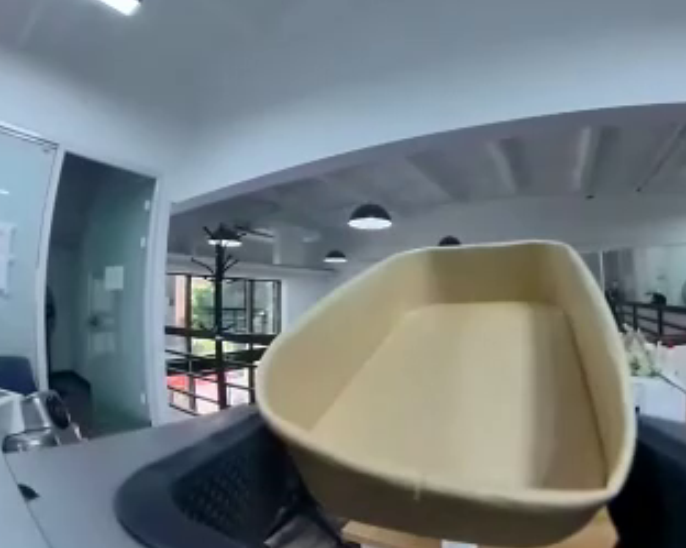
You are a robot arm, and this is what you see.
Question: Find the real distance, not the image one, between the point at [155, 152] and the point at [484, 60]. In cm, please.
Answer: 288.2 centimeters

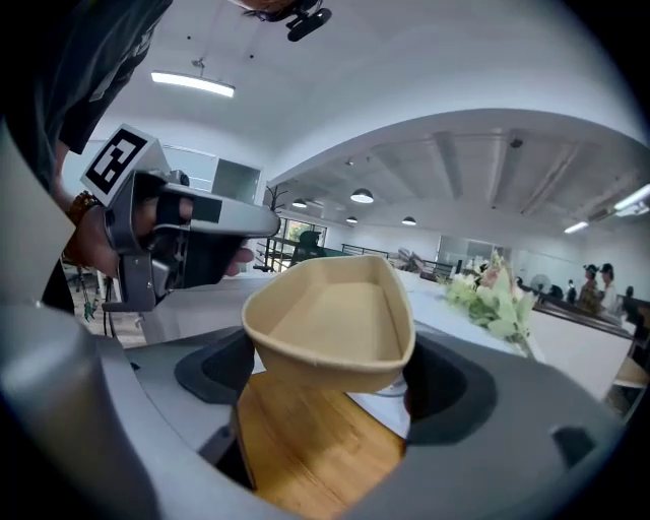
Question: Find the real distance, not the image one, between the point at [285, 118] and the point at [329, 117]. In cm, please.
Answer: 153.2 centimeters

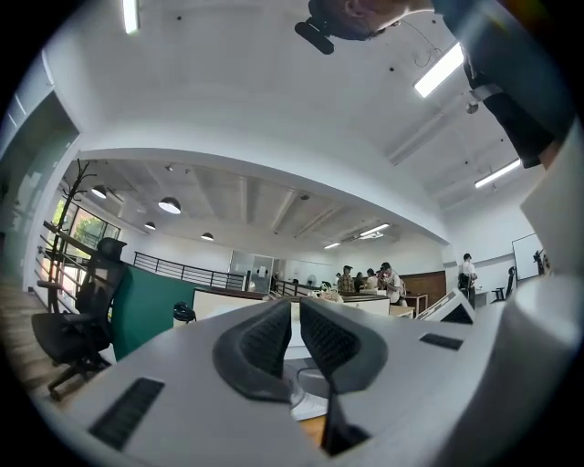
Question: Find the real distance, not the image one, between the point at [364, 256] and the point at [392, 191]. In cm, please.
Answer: 389.5 centimeters

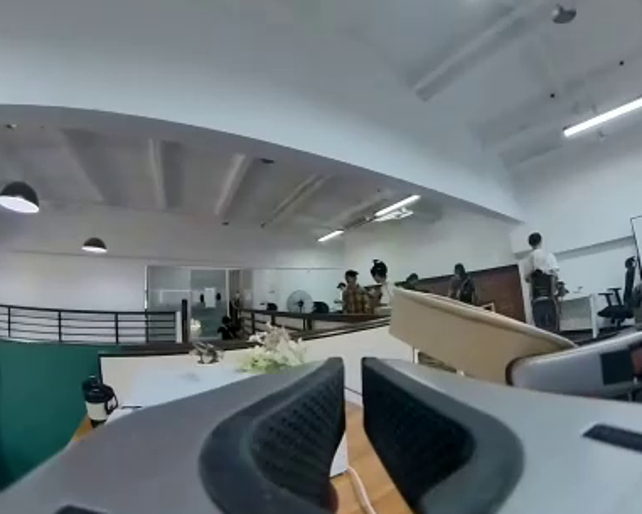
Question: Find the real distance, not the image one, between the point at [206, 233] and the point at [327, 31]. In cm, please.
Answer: 485.1 centimeters

